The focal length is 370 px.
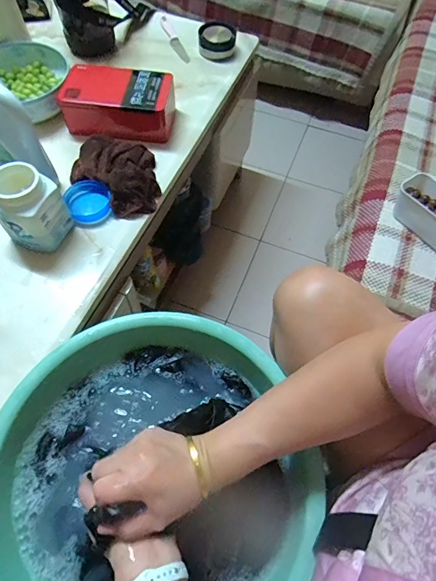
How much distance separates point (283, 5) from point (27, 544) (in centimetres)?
148.7

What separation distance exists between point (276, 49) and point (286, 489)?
138.7 centimetres

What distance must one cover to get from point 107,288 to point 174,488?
0.338 meters

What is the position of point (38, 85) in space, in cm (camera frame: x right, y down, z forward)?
(-37.3, -42.6, 76.1)

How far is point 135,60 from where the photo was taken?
90.3 cm

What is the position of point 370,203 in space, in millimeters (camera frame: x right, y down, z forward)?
(321, -183, 770)

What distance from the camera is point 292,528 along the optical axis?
0.433m

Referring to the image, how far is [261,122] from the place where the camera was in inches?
55.37

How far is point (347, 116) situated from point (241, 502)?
1455 mm

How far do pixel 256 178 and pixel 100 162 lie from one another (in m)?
0.765

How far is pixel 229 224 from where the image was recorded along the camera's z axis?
1.184 meters

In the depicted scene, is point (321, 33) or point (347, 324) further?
point (321, 33)

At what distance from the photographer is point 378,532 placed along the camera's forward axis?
0.923 feet

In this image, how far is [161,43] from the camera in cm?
90.7

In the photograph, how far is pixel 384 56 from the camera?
1197 mm

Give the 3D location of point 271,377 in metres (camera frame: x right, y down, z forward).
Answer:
(0.073, 0.119, 0.496)

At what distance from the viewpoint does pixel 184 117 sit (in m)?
0.767

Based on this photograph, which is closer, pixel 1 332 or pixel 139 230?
pixel 1 332

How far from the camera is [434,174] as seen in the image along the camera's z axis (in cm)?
80.1

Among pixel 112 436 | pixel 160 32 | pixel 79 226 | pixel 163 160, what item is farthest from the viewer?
pixel 160 32

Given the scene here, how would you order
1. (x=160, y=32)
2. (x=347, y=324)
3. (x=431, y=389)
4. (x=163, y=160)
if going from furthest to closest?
(x=160, y=32) > (x=163, y=160) > (x=347, y=324) > (x=431, y=389)

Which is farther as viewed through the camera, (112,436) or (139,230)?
(139,230)

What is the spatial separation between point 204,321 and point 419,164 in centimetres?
63.5
